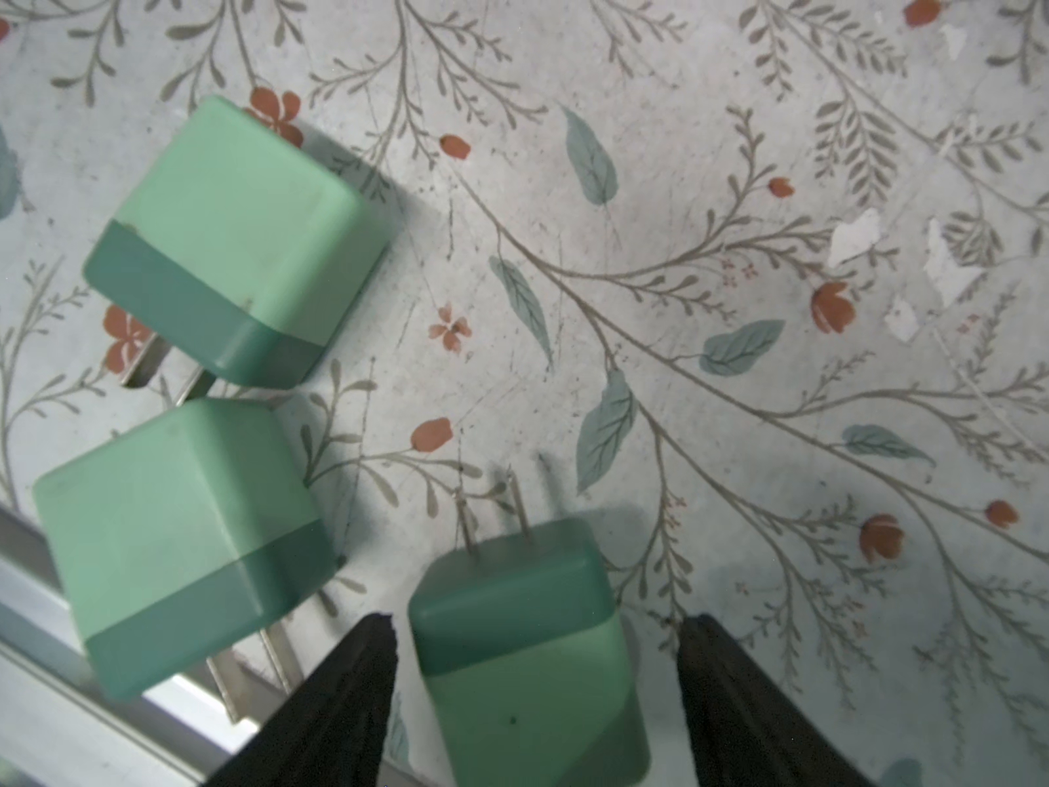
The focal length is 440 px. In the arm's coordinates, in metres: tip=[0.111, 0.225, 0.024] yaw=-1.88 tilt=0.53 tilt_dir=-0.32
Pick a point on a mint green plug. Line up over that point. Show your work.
Mint green plug: pixel (525, 654)
Spot straight below the gripper: (550, 640)
Error right in the picture ≈ -0.005 m
Error up in the picture ≈ 0.002 m
Picture right, in the arm's axes = (cos(yaw), sin(yaw)) = (cos(-1.88), sin(-1.88)) = (-0.304, -0.953)
Picture up, in the arm's axes = (-sin(yaw), cos(yaw)) = (0.953, -0.304)
Move = error right · picture right + error up · picture up = -0.005 · (-0.304, -0.953) + 0.002 · (0.953, -0.304) = (0.003, 0.004) m
New position = tip + move = (0.111, 0.225) + (0.003, 0.004) = (0.114, 0.229) m
Length of the move = √(0.003² + 0.004²) = 0.005 m
Already lined up (within 0.02 m)? 0.005 < 0.02, so yes
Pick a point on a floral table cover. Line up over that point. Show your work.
Floral table cover: pixel (816, 409)
Spot straight below the gripper: (550, 640)
Error right in the picture ≈ 0.070 m
Error up in the picture ≈ 0.048 m
Picture right, in the arm's axes = (cos(yaw), sin(yaw)) = (cos(-1.88), sin(-1.88)) = (-0.304, -0.953)
Picture up, in the arm's axes = (-sin(yaw), cos(yaw)) = (0.953, -0.304)
Move = error right · picture right + error up · picture up = 0.070 · (-0.304, -0.953) + 0.048 · (0.953, -0.304) = (0.024, -0.081) m
New position = tip + move = (0.111, 0.225) + (0.024, -0.081) = (0.135, 0.144) m
Length of the move = √(0.024² + (-0.081)²) = 0.084 m
Already lined up (within 0.02 m)? 0.084 ≥ 0.02, so no
